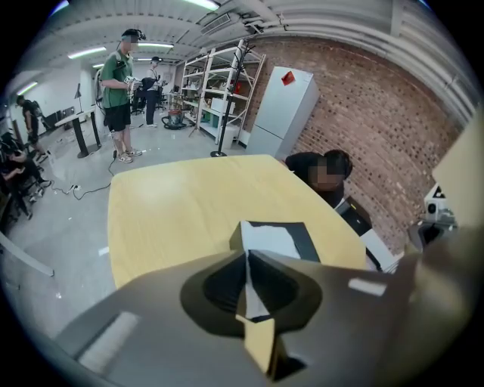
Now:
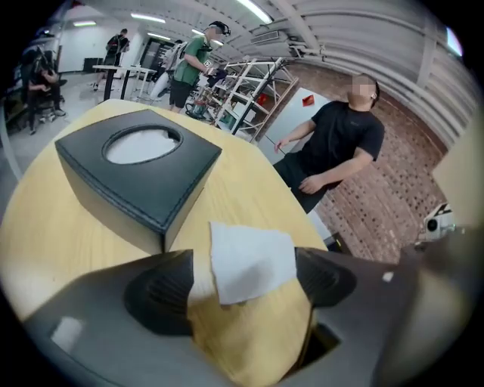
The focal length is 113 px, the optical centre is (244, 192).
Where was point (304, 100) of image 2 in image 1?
[283, 79]
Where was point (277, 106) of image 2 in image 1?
[253, 88]
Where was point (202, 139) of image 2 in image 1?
[293, 226]
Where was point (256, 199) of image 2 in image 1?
[306, 223]
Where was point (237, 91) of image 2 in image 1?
[207, 87]
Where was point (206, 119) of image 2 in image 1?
[187, 125]
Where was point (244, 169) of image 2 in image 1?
[284, 197]
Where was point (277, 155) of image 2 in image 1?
[274, 141]
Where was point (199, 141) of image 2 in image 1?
[295, 231]
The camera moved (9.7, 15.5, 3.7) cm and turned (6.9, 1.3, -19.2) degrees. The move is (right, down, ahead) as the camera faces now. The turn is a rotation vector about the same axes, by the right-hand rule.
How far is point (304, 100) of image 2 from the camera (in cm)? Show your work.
Match in image 1: (283, 79)
Lens distortion: too large to triangulate
Depth: about 108.4 cm
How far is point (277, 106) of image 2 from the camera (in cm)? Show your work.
Match in image 1: (253, 88)
Lens distortion: too large to triangulate
Depth: about 199.4 cm
